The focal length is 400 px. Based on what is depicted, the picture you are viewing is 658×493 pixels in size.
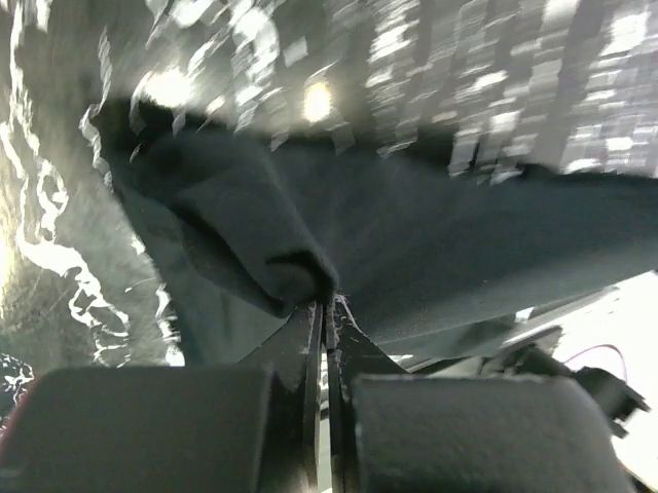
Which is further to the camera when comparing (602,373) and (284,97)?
(602,373)

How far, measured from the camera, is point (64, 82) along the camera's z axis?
0.188 meters

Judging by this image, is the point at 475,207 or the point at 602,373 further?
the point at 602,373

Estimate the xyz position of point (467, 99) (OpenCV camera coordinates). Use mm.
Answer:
(114, -126, 332)

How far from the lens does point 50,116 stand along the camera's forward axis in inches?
7.51

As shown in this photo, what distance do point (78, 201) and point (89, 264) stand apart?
3.8 cm

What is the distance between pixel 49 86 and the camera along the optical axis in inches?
7.33

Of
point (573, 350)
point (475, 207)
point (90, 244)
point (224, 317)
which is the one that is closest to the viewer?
point (90, 244)

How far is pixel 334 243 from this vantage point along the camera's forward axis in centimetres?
30.0

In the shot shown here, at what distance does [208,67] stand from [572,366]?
2.638ft

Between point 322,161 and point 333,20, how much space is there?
0.290 feet

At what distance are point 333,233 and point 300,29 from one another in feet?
0.448

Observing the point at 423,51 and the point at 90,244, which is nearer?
the point at 90,244

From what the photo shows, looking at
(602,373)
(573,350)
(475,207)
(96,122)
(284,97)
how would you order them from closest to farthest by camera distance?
1. (96,122)
2. (284,97)
3. (475,207)
4. (602,373)
5. (573,350)

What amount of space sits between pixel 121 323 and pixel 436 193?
257mm

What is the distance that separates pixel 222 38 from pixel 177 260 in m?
0.131

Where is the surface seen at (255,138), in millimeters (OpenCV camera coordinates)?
(-47, -70, 249)

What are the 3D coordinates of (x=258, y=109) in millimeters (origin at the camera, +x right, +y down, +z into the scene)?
(-44, -86, 243)

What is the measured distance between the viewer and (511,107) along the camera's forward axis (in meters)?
0.366

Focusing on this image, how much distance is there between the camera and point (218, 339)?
279 millimetres

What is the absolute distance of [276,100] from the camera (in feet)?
0.809

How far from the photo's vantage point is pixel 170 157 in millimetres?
224

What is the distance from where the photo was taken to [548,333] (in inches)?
24.61
